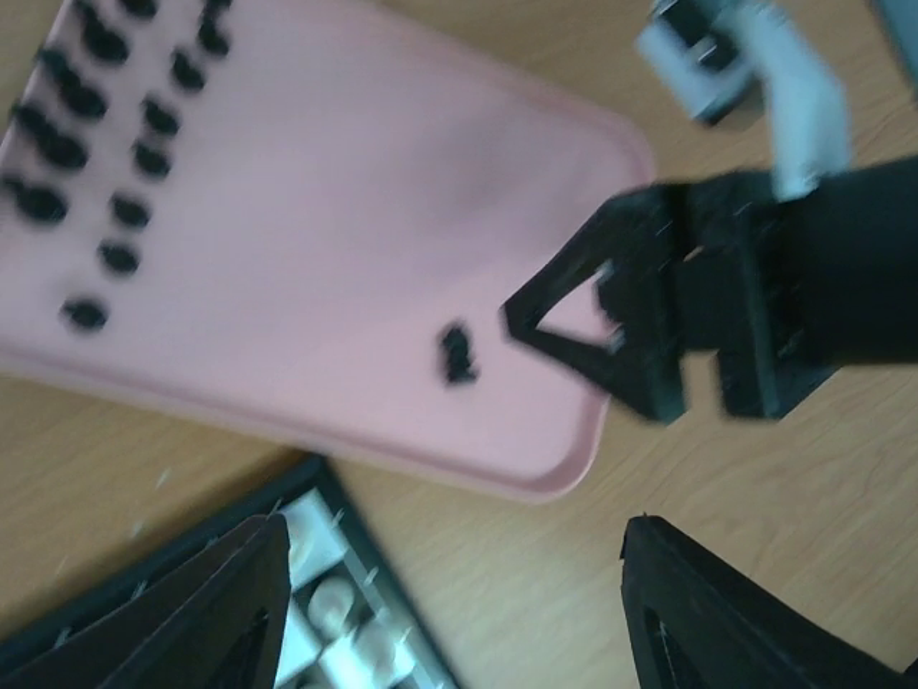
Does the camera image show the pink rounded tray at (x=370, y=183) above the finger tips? yes
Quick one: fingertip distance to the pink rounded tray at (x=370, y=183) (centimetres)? 23.6
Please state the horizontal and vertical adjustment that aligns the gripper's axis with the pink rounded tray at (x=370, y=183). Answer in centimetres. left 4.6, then up 2.6
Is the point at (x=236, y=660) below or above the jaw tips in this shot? below
